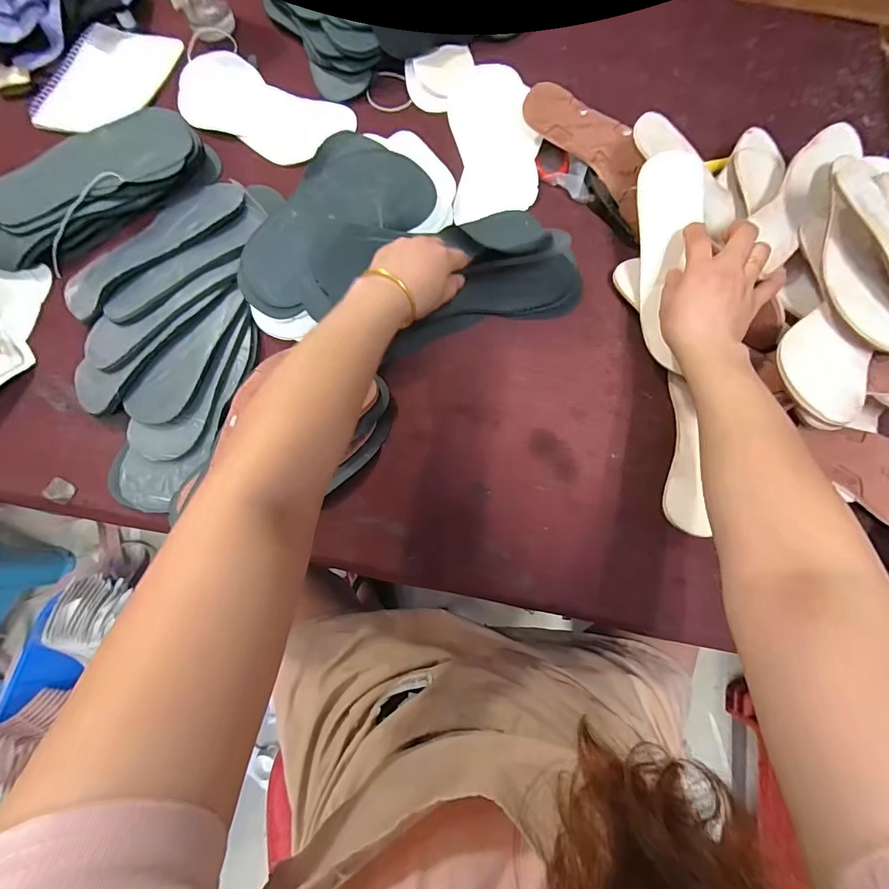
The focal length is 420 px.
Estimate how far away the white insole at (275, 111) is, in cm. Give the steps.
Opposite edges: (196, 55), (354, 131)
Physical size ≈ 24.8 cm
Size in pixels = sqrt((354 - 196)^2 + (131 - 55)^2) = 175 px
Distance = focal length * physical size / size in pixels = 420 * 24.8 / 175 = 59.5 cm
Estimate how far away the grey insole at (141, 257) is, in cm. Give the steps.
Opposite edges: (67, 309), (239, 184)
Physical size ≈ 25.7 cm
Size in pixels = sqrt((239 - 67)^2 + (309 - 184)^2) = 213 px
Distance = focal length * physical size / size in pixels = 420 * 25.7 / 213 = 50.7 cm
